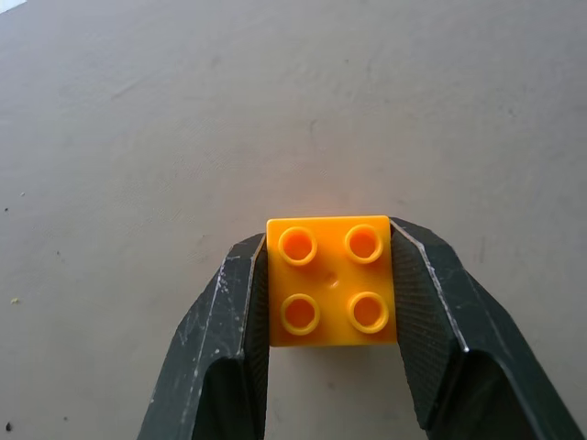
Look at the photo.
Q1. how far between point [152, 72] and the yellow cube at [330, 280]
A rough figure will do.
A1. 108 mm

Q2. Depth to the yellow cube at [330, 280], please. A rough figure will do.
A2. 91 mm

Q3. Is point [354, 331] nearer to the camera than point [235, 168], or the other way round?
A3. point [354, 331]

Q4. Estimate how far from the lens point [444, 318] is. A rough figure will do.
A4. 63 mm

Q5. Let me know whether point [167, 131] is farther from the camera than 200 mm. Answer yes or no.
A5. no

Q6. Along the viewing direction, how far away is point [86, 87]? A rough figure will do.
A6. 138 mm

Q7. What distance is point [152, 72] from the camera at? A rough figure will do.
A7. 138 mm

